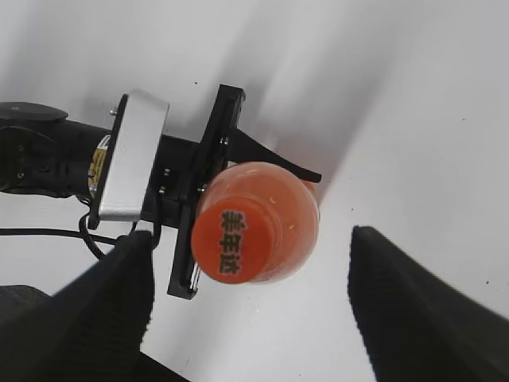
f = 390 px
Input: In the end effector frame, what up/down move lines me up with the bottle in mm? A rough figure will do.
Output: up: 2 mm
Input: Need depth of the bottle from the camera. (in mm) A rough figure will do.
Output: roughly 131 mm
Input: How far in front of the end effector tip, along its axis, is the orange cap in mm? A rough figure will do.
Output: roughly 11 mm
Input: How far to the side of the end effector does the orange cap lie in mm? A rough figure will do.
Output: left: 7 mm
